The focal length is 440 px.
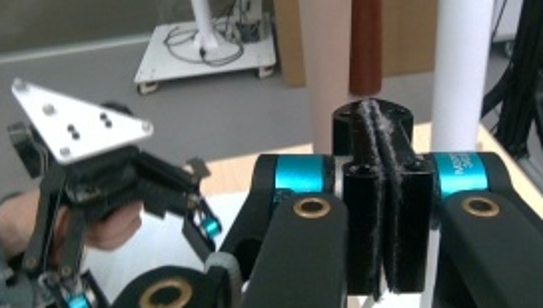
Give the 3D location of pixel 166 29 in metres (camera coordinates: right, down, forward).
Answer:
(-0.600, -0.727, 2.557)

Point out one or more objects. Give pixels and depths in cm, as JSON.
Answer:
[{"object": "white rack pole", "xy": [470, 11], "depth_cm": 13.7}]

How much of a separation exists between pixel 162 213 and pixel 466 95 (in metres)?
0.265

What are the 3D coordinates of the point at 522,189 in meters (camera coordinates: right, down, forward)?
(0.336, 0.048, 0.551)

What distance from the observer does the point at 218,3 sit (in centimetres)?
249.8

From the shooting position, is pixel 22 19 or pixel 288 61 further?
pixel 22 19

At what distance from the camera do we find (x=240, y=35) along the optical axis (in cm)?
227.4

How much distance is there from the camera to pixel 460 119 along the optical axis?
0.161 meters

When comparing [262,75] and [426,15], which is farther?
[262,75]

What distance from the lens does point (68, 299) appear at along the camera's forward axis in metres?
0.306

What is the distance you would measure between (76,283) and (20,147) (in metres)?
1.605

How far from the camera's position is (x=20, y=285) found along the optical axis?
0.411 metres

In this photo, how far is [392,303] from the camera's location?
433 millimetres

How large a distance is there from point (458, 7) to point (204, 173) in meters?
0.562

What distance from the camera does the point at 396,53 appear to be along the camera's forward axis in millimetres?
1959

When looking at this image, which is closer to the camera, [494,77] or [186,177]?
[186,177]

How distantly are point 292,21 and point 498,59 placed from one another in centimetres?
105.5

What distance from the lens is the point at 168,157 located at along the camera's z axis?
1747mm
